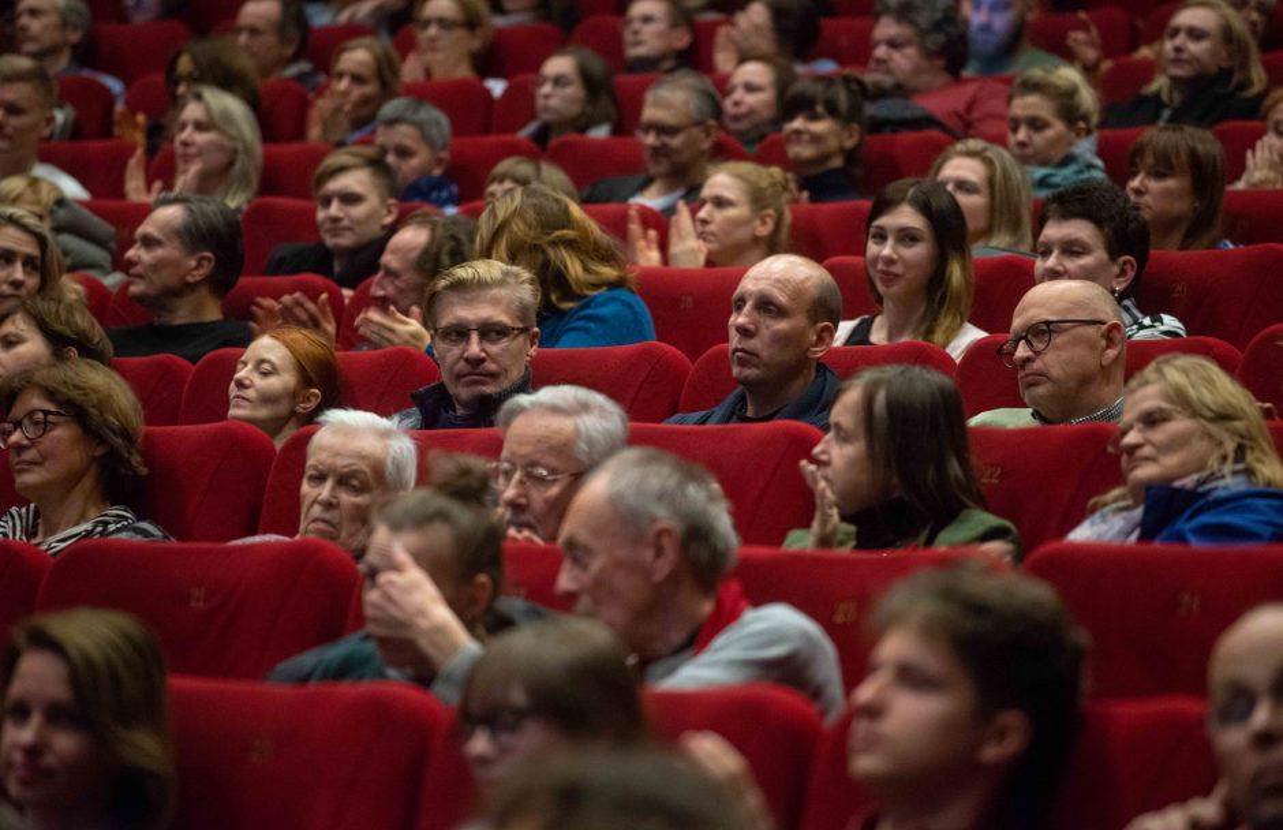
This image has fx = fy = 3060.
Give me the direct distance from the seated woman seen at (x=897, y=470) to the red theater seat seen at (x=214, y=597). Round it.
about 1.1 metres

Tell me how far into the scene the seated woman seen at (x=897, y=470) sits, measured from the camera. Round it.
about 4.7 metres

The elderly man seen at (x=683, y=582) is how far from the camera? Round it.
about 4.3 metres

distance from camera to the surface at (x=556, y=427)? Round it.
about 4.9 metres

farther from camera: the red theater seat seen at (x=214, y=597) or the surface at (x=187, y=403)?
the surface at (x=187, y=403)

